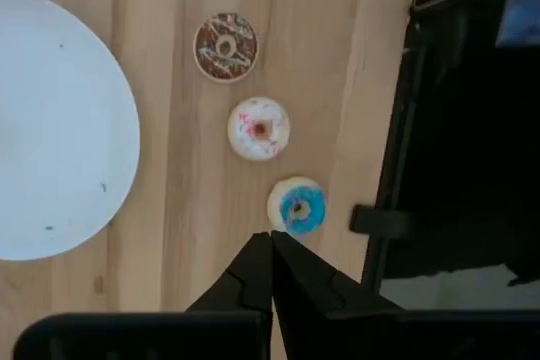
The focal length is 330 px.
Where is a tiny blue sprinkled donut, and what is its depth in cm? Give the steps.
Position in the image: (297, 196)
Opposite edges: (267, 206), (325, 206)
Apparent size = 325 - 267 = 58 px
Real size ≈ 4.7 cm
Depth = focal length * real size / apparent size = 330 * 4.7 / 58 = 26.7 cm
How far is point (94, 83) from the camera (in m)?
0.242
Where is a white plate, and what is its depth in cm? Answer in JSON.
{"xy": [28, 71], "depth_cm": 23.8}
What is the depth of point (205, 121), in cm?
26.0
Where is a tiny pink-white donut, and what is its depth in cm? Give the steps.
Position in the image: (259, 120)
Opposite edges: (259, 97), (259, 160)
Apparent size = 160 - 97 = 63 px
Real size ≈ 4.8 cm
Depth = focal length * real size / apparent size = 330 * 4.8 / 63 = 25.1 cm
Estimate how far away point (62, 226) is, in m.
0.256
